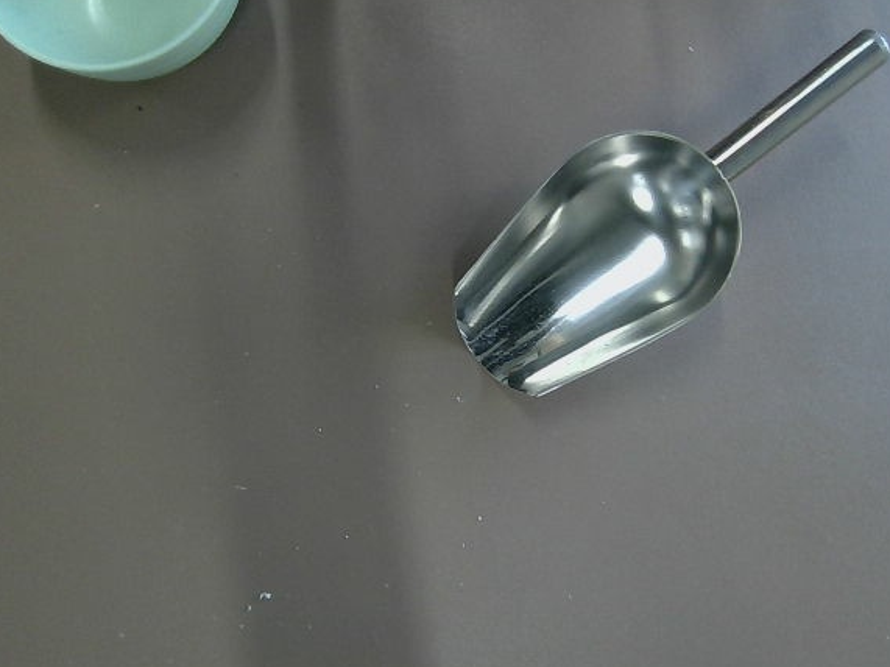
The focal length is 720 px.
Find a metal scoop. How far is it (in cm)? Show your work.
Location: (603, 264)
Opposite edges: (615, 134), (737, 255)
Size in pixels = sqrt((737 - 615)**2 + (255 - 134)**2) = 172 px
Physical size ~ 8.2 cm
Distance = focal length * physical size / size in pixels = 720 * 8.2 / 172 = 34.3 cm
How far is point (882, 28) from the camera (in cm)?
38.7
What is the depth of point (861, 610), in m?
0.37
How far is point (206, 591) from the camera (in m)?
0.38
